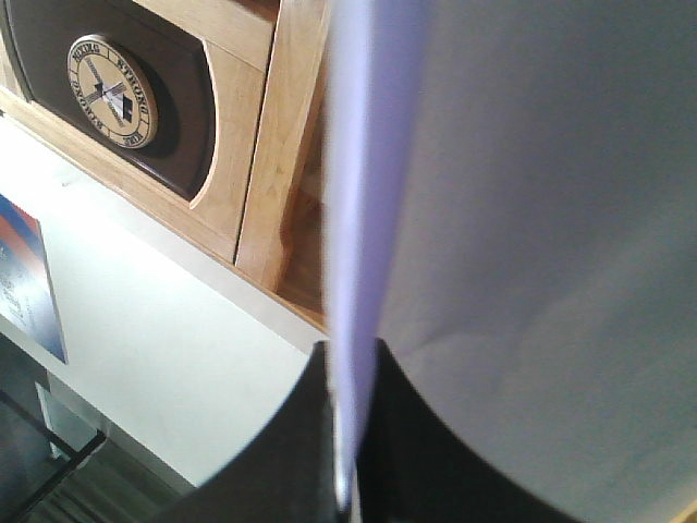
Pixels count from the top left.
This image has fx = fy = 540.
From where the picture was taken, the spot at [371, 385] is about 0.098 m away.
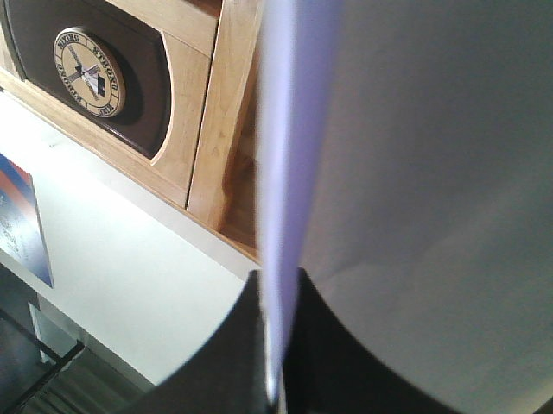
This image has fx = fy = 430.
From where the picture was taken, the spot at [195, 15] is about 0.502 m away.
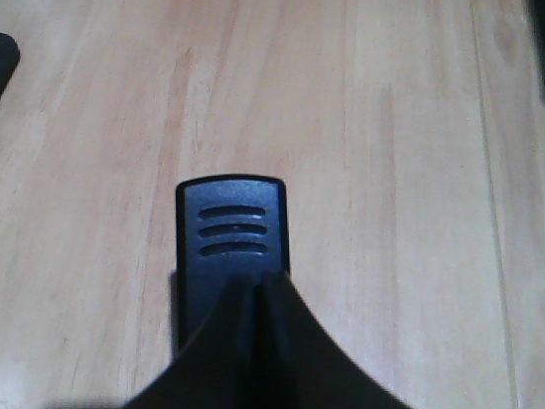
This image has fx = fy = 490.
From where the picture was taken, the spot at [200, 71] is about 0.280 m away.
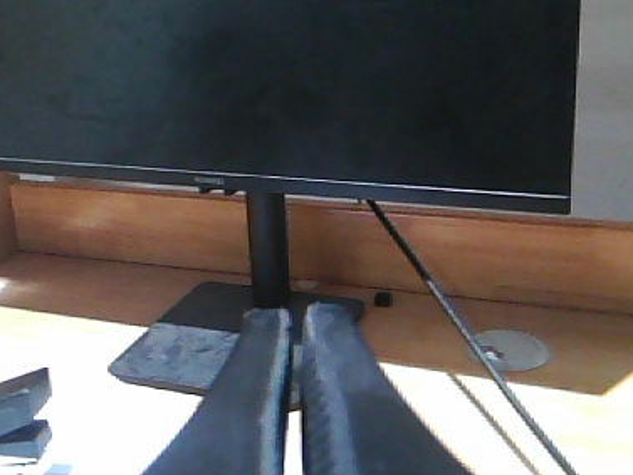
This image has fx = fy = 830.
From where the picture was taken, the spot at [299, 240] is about 0.844 m away.
